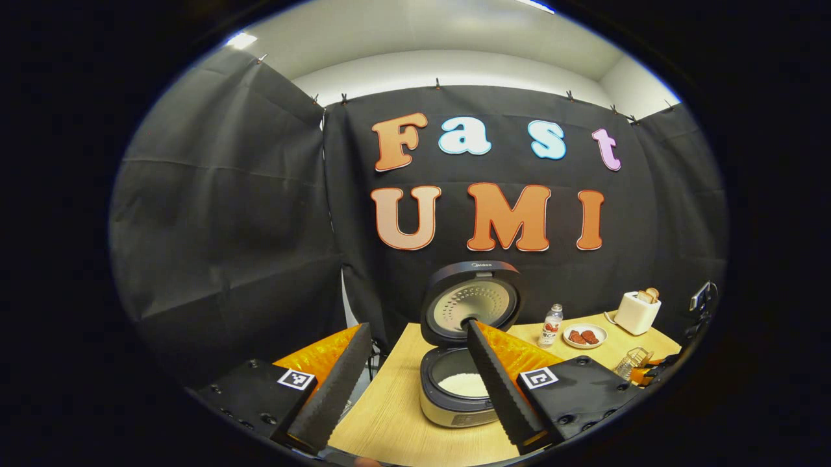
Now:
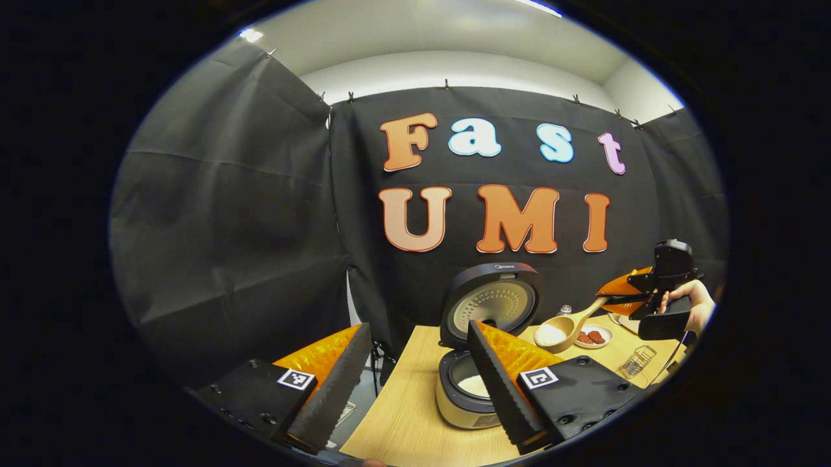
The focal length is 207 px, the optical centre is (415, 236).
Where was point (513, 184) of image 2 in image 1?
[503, 182]
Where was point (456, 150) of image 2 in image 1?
[446, 149]
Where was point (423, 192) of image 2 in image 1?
[414, 191]
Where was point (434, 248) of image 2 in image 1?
[425, 247]
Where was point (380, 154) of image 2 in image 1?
[372, 154]
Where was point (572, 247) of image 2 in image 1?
[565, 245]
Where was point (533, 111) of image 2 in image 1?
[525, 108]
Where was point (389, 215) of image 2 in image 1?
[381, 214]
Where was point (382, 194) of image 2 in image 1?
[374, 194]
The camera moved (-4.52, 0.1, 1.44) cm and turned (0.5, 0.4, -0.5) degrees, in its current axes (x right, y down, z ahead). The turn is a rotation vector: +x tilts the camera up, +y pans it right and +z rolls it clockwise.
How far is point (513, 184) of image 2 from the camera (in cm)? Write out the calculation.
Match in image 1: (503, 182)
Lens distortion: too large to triangulate
Estimated depth ≈ 79.1 cm
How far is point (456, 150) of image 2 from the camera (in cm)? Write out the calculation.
Match in image 1: (446, 149)
Lens distortion: too large to triangulate
Estimated depth ≈ 84.2 cm
